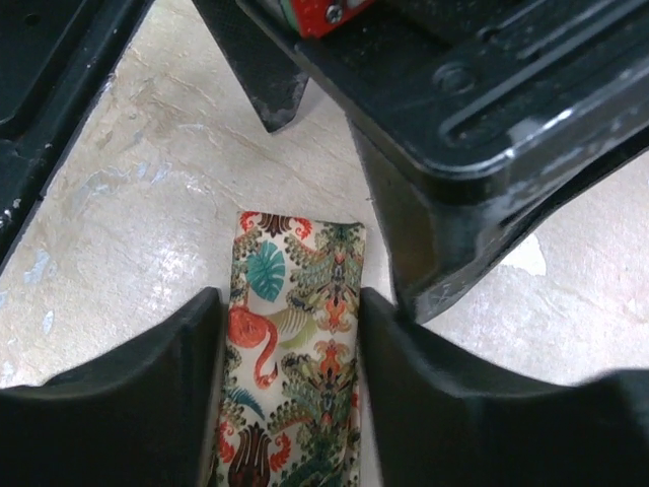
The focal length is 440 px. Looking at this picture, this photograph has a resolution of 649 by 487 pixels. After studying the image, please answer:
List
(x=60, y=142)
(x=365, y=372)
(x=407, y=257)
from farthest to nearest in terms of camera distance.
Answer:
(x=60, y=142) > (x=365, y=372) > (x=407, y=257)

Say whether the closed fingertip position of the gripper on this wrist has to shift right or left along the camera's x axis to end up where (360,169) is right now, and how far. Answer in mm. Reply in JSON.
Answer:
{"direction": "right", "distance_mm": 26}

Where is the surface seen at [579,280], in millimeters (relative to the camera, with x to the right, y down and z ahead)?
(94, 14, 169)

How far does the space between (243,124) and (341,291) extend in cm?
8.7

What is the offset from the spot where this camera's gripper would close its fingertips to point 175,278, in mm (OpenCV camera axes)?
(-41, -5, 4)

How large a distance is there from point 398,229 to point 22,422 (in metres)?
0.052

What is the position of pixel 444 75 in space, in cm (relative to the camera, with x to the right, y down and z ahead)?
(1.2, -1.6, 4.4)

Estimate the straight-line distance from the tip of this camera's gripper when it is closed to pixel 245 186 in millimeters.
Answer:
48

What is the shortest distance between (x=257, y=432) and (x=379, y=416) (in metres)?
0.033

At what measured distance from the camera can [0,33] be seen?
0.169 m

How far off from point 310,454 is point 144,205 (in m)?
0.105

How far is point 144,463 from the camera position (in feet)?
0.236

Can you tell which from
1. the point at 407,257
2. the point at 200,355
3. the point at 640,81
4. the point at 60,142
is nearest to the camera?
the point at 640,81

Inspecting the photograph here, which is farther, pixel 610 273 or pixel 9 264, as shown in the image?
pixel 610 273

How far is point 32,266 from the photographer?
0.149 meters

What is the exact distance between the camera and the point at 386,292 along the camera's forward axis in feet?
0.520

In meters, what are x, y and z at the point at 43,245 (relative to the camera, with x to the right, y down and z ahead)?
(-0.102, 0.001, 0.152)

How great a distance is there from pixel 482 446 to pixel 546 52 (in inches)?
1.77

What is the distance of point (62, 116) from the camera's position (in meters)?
0.168

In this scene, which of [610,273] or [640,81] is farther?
[610,273]

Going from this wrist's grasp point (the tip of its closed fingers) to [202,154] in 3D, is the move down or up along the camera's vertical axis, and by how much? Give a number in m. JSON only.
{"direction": "up", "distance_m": 0.053}

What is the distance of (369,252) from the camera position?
16.4cm

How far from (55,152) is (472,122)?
17.2cm

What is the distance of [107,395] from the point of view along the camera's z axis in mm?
59

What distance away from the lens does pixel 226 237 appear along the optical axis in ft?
0.526

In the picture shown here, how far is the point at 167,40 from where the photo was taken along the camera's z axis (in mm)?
188

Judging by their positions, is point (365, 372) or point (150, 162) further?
point (150, 162)
